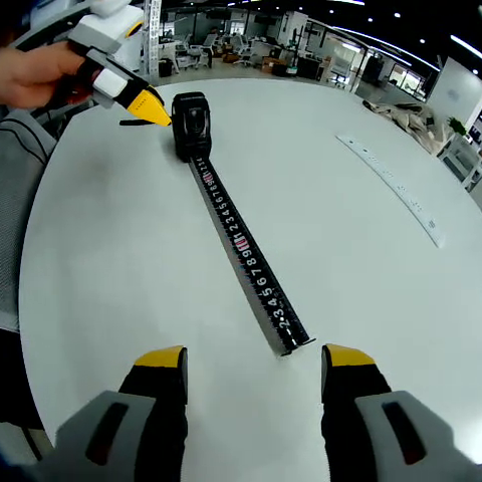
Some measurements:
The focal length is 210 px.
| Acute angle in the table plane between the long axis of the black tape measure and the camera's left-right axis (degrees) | 67 |
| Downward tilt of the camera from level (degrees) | 56 |
